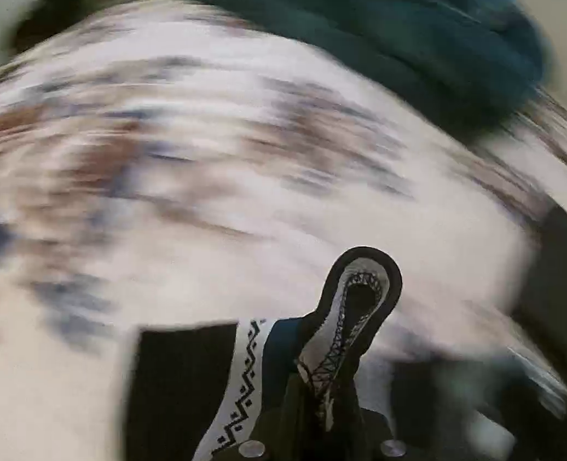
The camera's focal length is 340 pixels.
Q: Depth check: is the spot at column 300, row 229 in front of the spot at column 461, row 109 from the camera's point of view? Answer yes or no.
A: Yes.
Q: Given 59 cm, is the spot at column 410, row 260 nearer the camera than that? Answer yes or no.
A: Yes.
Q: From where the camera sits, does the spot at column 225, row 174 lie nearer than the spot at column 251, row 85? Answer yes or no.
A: Yes.
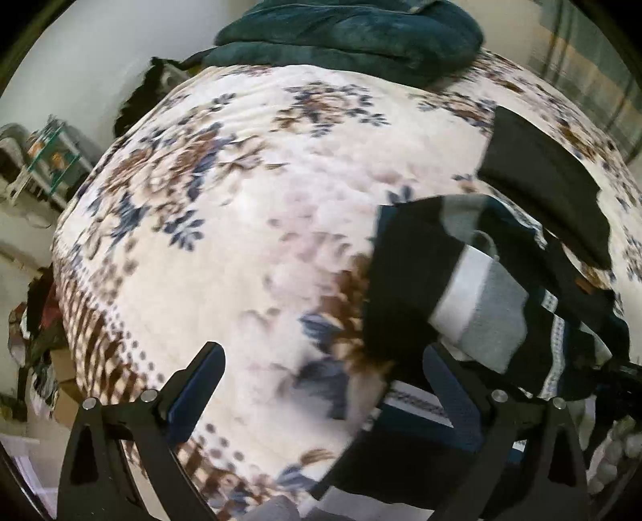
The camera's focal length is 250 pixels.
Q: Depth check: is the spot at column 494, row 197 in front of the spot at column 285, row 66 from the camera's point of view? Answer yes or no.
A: Yes.
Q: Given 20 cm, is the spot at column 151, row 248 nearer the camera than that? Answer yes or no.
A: No.
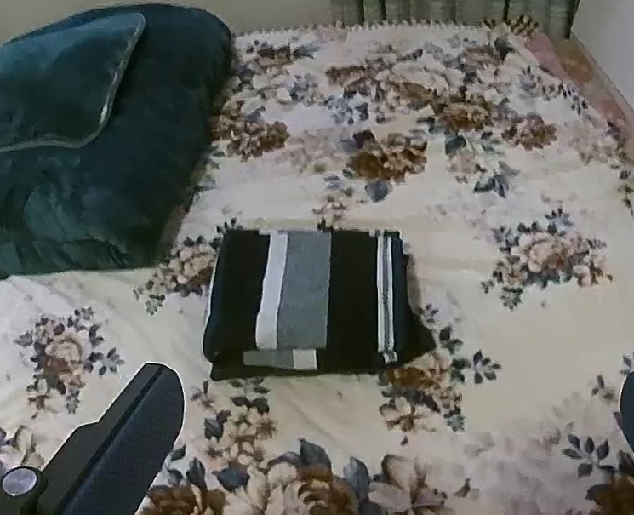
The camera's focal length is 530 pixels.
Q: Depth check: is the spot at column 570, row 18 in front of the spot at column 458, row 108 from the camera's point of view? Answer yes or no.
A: No.
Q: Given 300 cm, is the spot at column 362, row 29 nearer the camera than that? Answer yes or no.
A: Yes.
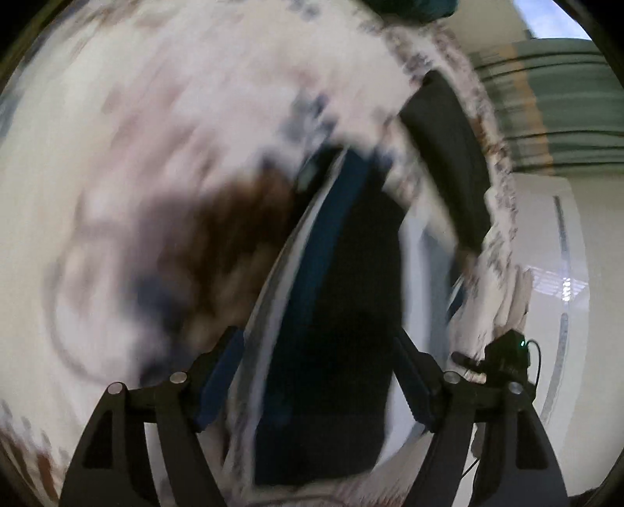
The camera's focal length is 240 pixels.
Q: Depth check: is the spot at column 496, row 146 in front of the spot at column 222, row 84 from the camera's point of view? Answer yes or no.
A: No.
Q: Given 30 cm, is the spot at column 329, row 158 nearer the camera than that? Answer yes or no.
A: Yes.
